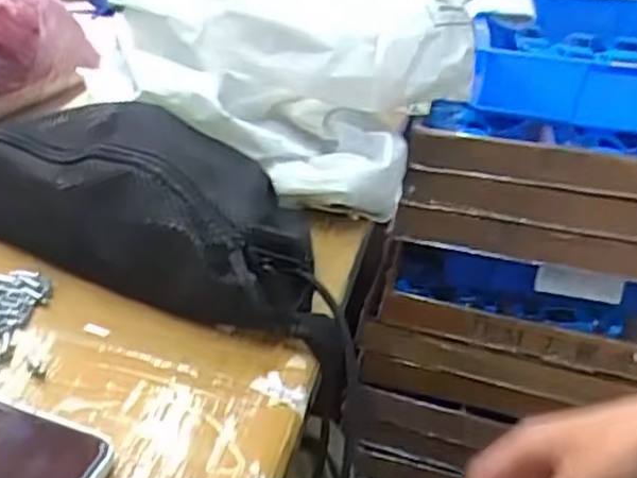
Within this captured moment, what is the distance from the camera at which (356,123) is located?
0.593 m

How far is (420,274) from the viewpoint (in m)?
1.001

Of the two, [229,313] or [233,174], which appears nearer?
[229,313]

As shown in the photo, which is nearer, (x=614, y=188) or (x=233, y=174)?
(x=233, y=174)

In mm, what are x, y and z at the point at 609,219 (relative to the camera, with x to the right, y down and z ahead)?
(327, -22, 872)

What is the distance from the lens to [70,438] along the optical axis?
1.034 feet

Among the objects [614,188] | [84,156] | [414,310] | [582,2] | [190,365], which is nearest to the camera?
[190,365]

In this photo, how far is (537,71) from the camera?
0.876 m

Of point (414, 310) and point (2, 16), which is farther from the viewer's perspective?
point (414, 310)

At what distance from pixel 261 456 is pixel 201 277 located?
0.353 feet

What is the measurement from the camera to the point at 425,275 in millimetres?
1006

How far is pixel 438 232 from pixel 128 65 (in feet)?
1.581

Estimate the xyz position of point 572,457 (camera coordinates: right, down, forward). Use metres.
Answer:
(0.141, 0.123, 0.430)

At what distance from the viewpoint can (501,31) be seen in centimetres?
112.5

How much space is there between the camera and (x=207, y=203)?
1.347 feet

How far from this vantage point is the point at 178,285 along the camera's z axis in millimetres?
407

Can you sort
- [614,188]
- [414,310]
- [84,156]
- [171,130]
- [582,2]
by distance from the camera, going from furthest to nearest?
[582,2] > [414,310] > [614,188] > [171,130] > [84,156]

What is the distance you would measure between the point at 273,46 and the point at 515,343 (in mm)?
576

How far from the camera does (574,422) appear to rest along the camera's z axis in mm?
436

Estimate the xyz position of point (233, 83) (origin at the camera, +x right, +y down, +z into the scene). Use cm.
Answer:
(-6.9, -12.3, 56.6)

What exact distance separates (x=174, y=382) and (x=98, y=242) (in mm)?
102

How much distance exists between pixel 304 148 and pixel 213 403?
238mm

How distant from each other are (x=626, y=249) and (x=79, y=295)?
0.680 metres
